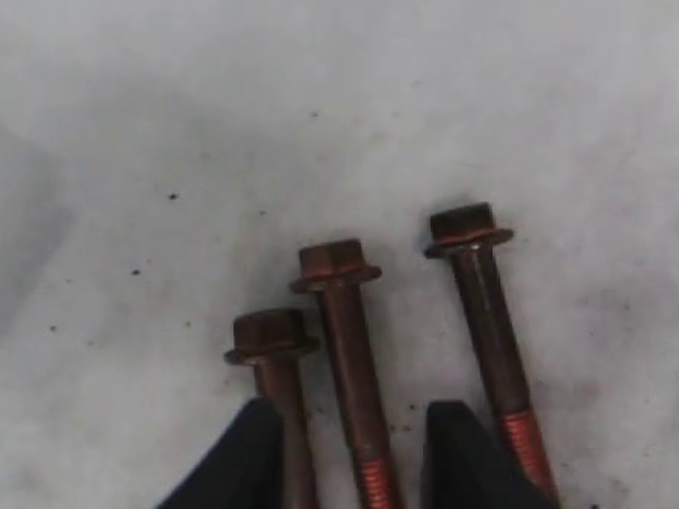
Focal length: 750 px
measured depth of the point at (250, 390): 16.9 cm
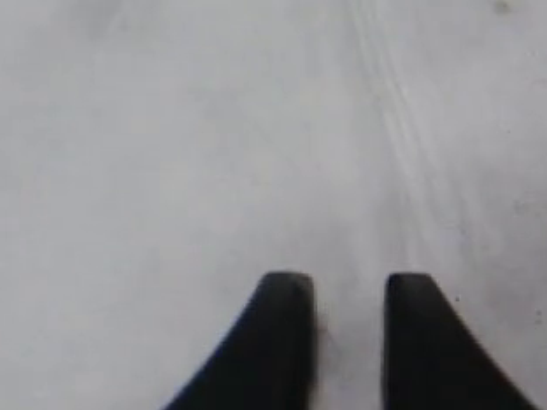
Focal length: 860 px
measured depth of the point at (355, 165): 32.2 cm
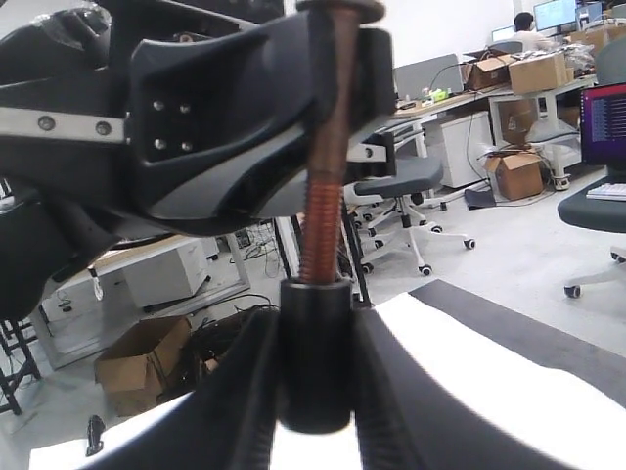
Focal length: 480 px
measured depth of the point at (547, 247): 237.5 cm
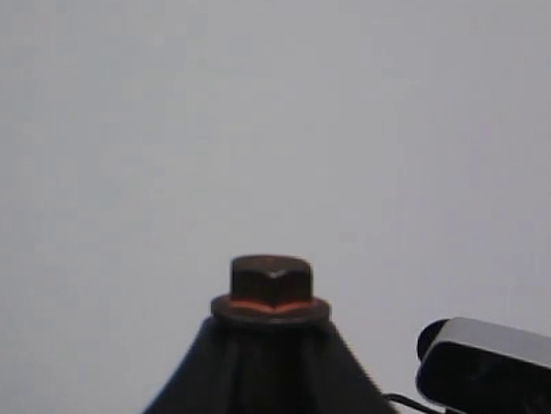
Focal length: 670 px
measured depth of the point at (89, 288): 72.3 cm
